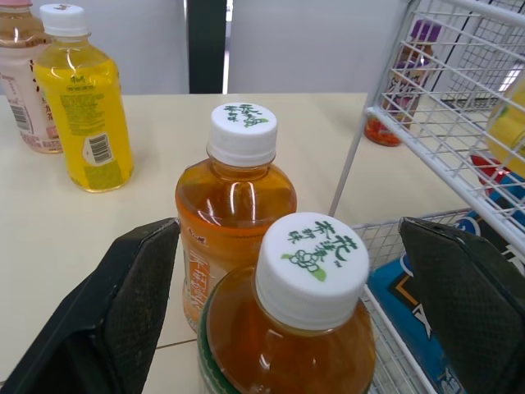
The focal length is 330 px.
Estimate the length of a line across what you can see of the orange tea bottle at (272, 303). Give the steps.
Physical size ≈ 5.3 cm
Opposite edges: (207, 303), (362, 303)
Apparent size = 362 - 207 = 155 px
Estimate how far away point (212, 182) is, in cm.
14.9
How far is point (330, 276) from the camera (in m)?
0.079
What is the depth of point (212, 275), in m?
0.165
